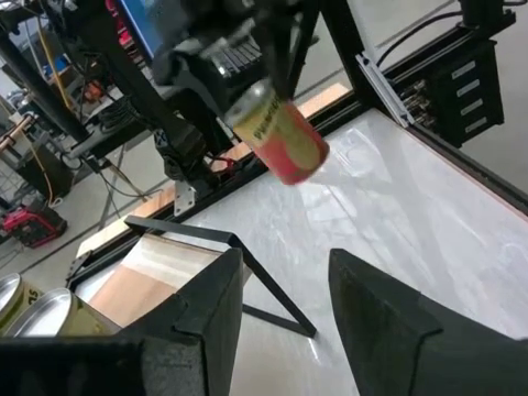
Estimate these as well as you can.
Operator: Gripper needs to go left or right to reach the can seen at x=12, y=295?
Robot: left
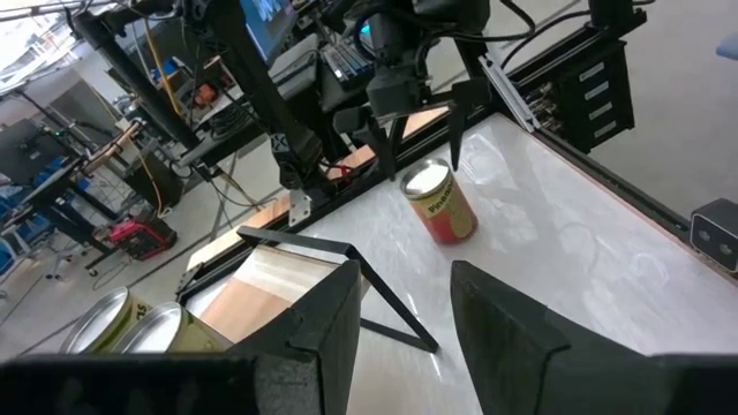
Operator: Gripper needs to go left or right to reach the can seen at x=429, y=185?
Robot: right
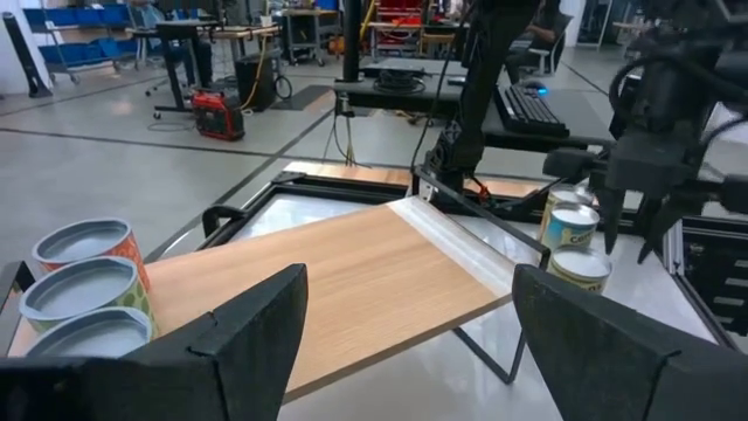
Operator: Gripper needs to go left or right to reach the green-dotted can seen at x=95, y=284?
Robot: left
